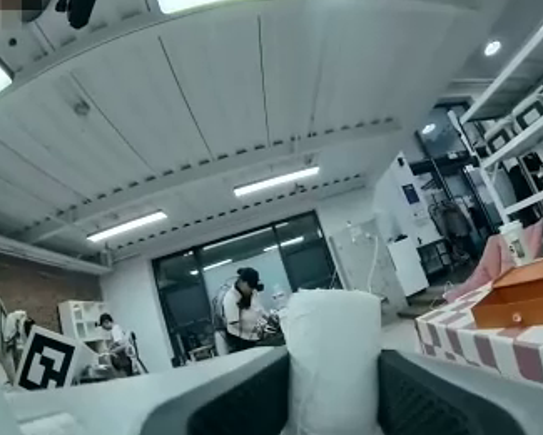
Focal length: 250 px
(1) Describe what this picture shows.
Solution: A gripper's dark jaws are around a white roll in a large room with people working in the background, a checkered cloth and an orange box to the right, and a black and white square marker to the left.
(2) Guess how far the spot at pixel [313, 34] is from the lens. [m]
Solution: 1.87
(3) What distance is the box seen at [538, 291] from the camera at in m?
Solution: 0.36
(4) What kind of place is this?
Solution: It looks like a workshop or lab with a white ceiling, strip lights and large dark windows.
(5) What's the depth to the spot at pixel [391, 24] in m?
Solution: 1.82
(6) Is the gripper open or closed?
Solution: It is partly open, with its jaws around a white roll.
